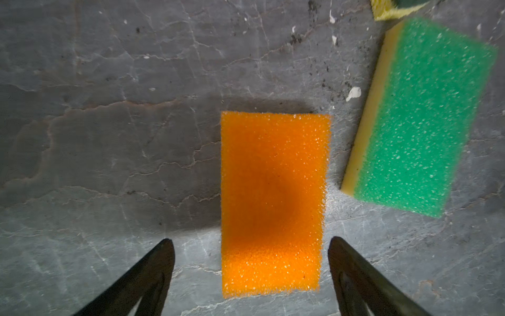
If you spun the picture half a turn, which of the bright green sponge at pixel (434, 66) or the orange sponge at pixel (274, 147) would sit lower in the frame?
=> The bright green sponge
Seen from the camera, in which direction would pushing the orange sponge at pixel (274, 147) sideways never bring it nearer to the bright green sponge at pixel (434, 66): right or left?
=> Left
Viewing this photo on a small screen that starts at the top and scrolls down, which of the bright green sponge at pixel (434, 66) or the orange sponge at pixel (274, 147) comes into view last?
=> The orange sponge
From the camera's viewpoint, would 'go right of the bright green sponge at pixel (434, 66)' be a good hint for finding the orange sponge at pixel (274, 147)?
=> No
